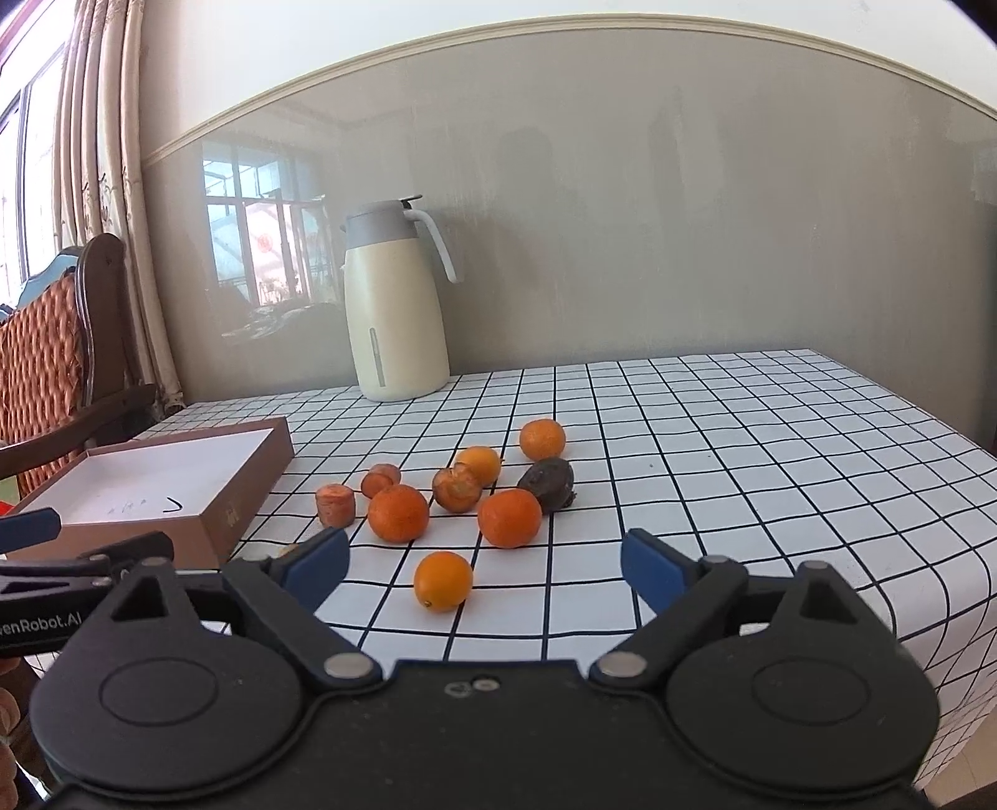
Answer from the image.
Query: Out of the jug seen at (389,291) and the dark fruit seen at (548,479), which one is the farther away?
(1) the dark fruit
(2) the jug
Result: (2) the jug
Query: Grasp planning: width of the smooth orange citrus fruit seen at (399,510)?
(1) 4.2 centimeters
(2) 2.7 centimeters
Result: (1) 4.2 centimeters
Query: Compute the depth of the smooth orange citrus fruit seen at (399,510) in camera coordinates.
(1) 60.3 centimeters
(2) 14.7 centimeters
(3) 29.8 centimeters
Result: (3) 29.8 centimeters
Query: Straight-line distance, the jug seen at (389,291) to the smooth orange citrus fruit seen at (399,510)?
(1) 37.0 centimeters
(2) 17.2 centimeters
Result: (1) 37.0 centimeters
